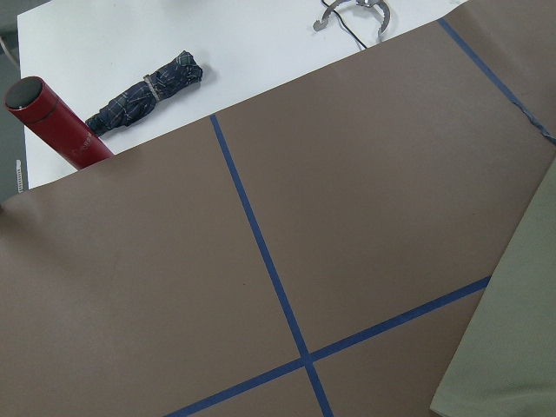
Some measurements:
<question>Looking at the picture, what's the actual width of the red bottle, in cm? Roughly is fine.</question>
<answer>6</answer>
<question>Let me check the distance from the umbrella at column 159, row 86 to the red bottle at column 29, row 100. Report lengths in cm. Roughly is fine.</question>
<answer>27</answer>
